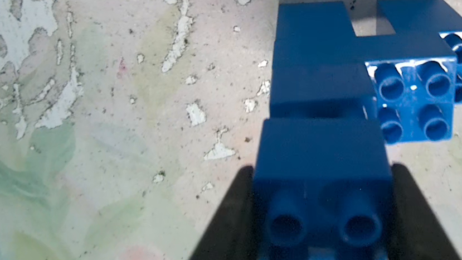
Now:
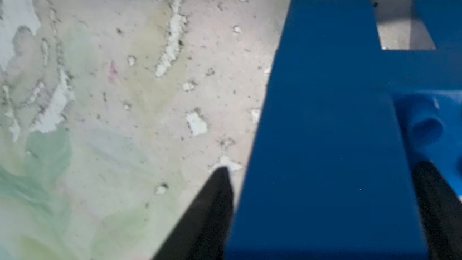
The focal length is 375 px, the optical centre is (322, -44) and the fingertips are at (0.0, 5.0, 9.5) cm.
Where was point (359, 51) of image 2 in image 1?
[339, 36]
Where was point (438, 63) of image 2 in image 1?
[398, 41]
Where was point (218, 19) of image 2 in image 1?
[221, 20]
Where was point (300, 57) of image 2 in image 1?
[296, 42]
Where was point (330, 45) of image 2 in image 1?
[323, 34]
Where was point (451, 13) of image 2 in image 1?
[407, 8]
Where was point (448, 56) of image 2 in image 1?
[405, 37]
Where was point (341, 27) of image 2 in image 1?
[326, 21]
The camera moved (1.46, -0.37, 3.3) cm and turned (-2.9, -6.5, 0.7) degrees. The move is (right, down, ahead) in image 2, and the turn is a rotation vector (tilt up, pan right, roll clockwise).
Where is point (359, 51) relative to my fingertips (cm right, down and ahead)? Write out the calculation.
Match in image 1: (339, 36)
Lens distortion: small
With the camera's turn undone = (339, 36) rotated by (2.9, 6.5, -0.7) degrees = (383, 17)
Disparity in y = 17 − 51 = -34 px
Pixels from centre = 17 − (-44) = 61 px
Depth = (focal length × move down − pixels from centre × move ahead) / disparity = (375 × (-0.37) − 61 × 3.3) / (-34) = (-138.75 − 201.3) / (-34) = -340.05 / (-34) = 10.0 cm
Right of the camera = (x − centre x) × depth / focal length = (359 − 322) × 10.0 / 375 = 1.0 cm
Down from the camera = (y − centre y) × depth / focal length = (51 − (-44)) × 10.0 / 375 = 2.5 cm
From the fingertips = (right, down, depth) − fingertips = (1.0, 2.5, 10.0) − (0.0, 5.0, 9.5) = (1.0, -2.5, 0.5) cm
Would closing now pinch that exact spot? no
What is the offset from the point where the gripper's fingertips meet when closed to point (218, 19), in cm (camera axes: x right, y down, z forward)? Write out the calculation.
Match in image 1: (221, 20)
Lens distortion: small
With the camera's turn undone = (221, 20) rotated by (2.9, 6.5, -0.7) degrees = (267, 0)
Disparity in x = 267 − 218 = 49 px
Pixels from centre = 267 − 322 = -55 px
Depth = (focal length × move right − pixels from centre × move ahead) / disparity = (375 × 1.46 − (-55) × 3.3) / 49 = (547.5 − (-181.5)) / 49 = 729 / 49 = 14.9 cm
Right of the camera ≈ -4.1 cm
Down from the camera ≈ 2.3 cm
From the fingertips = (right, down, depth) − fingertips = (-4.1, 2.3, 14.9) − (0.0, 5.0, 9.5) = (-4.1, -2.7, 5.4) cm
Would closing now pinch that exact spot? no
